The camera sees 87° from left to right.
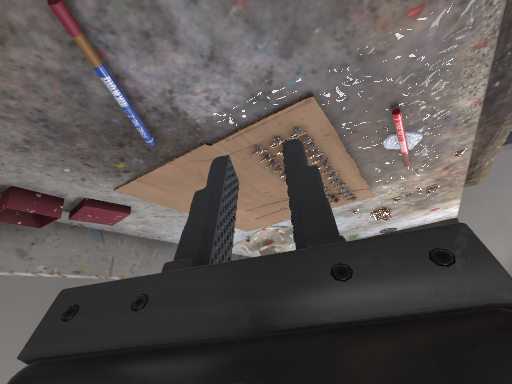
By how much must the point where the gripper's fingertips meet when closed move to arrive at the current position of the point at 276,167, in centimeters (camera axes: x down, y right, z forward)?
(-1.0, 2.0, 14.3)

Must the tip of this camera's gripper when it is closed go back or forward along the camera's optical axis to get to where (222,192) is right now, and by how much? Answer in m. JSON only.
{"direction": "back", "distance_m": 0.030}

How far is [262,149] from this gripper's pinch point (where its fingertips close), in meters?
0.102

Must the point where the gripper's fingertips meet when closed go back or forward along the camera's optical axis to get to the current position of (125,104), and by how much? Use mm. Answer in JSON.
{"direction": "forward", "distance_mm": 32}

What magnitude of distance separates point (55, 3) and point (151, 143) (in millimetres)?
113

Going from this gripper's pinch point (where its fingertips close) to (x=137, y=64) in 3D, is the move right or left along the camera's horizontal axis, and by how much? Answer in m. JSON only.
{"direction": "left", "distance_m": 0.074}

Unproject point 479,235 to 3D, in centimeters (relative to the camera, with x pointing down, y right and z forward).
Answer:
(27.3, 140.5, 171.1)

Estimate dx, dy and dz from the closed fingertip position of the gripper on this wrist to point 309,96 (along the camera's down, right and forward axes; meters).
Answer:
(-0.056, 0.038, 0.052)

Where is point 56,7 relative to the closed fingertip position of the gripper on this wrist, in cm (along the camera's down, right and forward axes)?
(-6.9, -9.4, -2.8)

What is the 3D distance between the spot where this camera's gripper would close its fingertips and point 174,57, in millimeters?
83

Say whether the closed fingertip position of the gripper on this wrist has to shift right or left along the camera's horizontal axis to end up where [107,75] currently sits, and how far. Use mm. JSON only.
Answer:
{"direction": "left", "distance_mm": 91}

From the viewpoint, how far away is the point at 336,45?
169mm

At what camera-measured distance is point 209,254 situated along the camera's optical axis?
0.094 m

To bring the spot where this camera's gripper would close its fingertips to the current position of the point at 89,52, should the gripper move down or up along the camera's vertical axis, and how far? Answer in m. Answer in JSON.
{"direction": "up", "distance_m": 0.060}

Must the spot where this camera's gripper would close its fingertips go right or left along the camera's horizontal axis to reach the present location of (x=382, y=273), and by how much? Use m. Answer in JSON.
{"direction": "right", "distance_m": 0.025}

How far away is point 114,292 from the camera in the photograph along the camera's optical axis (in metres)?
0.074

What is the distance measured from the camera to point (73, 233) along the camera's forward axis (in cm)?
39.3

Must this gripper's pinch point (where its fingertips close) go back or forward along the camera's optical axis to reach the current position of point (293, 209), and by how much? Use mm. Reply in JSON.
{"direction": "back", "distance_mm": 53}
